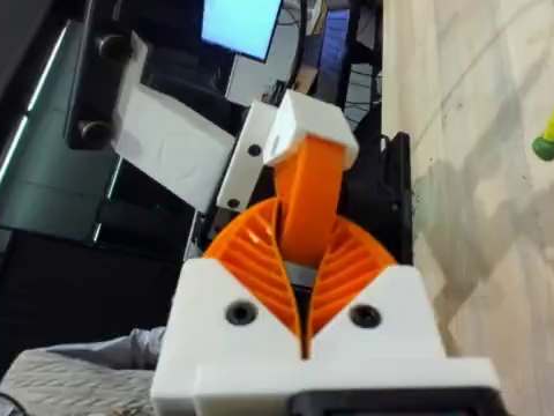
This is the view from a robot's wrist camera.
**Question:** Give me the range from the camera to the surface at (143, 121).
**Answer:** 29.7 cm

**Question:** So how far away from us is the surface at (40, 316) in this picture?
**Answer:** 170.3 cm

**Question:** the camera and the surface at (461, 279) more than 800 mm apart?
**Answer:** no

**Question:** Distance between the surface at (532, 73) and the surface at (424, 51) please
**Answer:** 21.0 cm

